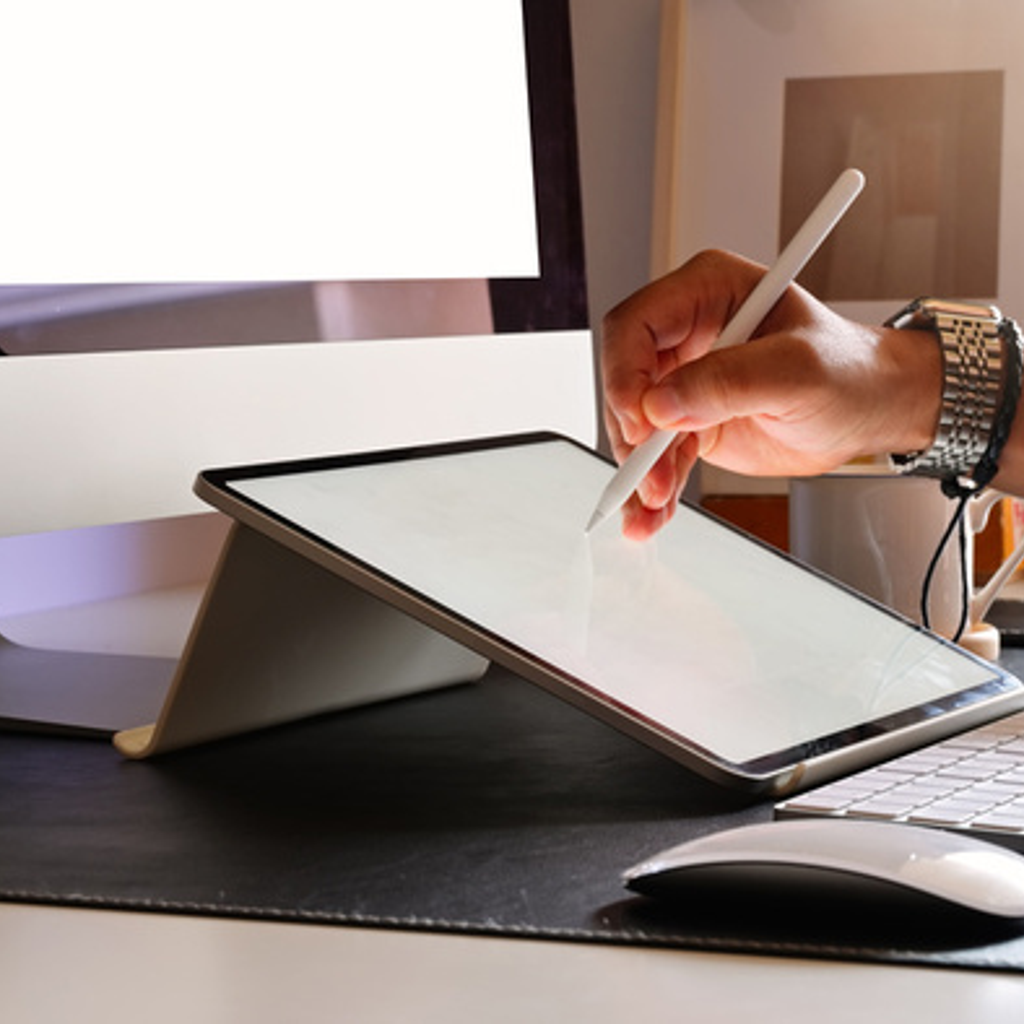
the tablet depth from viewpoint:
1.004 metres
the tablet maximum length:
0.275 metres
